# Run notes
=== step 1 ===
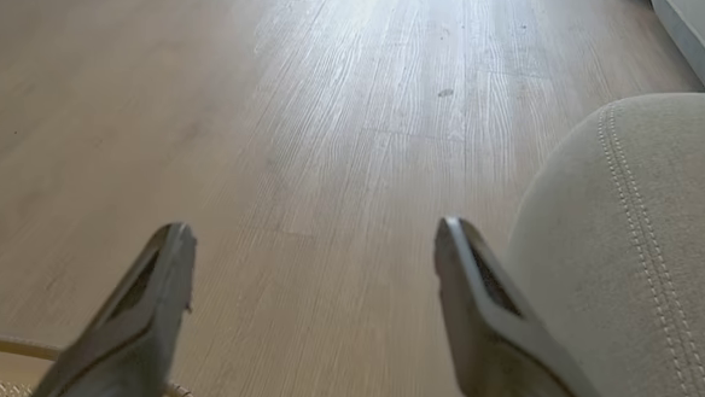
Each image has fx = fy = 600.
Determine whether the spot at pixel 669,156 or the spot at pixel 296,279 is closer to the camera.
That would be the spot at pixel 669,156.
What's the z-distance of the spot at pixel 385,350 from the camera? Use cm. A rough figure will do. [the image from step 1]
Close to 69 centimetres.
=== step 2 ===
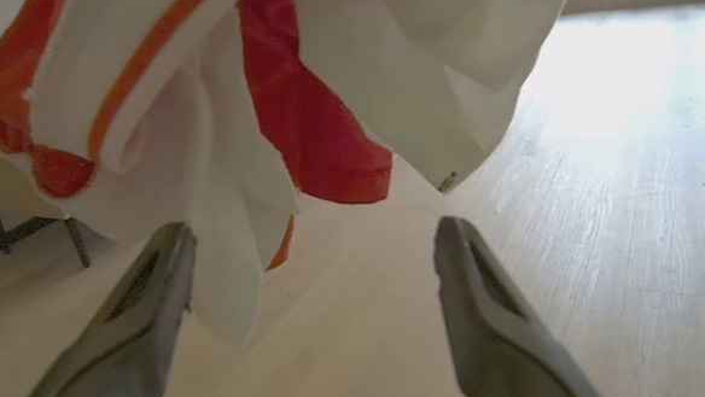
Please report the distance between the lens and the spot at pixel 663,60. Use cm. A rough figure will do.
That's 214 centimetres.
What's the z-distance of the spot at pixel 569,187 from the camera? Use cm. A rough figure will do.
Somewhere near 137 centimetres.
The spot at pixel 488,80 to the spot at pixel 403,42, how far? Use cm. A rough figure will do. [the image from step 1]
Roughly 22 centimetres.
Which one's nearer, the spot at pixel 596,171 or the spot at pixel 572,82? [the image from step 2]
The spot at pixel 596,171 is closer to the camera.
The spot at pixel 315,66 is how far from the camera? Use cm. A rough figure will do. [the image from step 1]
The spot at pixel 315,66 sits about 121 centimetres away.
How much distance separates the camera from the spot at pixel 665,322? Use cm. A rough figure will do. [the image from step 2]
The camera is 93 centimetres from the spot at pixel 665,322.
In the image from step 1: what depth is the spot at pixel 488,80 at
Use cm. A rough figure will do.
Its depth is about 120 centimetres.
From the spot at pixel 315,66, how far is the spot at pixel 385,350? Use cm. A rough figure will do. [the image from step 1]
Best guess: 69 centimetres.
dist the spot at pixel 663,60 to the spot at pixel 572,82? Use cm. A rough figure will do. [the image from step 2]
It's about 35 centimetres.
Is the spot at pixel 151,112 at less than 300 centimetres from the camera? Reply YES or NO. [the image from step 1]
YES
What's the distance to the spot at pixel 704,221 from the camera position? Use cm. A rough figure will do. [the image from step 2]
Close to 117 centimetres.
